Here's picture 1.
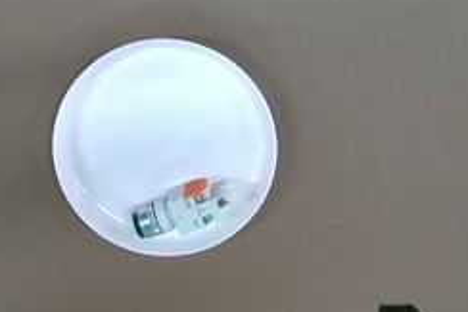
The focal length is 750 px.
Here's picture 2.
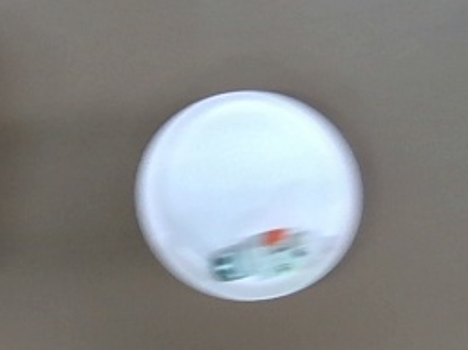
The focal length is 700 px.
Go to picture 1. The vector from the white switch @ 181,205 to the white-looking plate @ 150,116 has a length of 77 mm.
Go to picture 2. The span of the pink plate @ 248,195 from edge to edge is 193 mm.
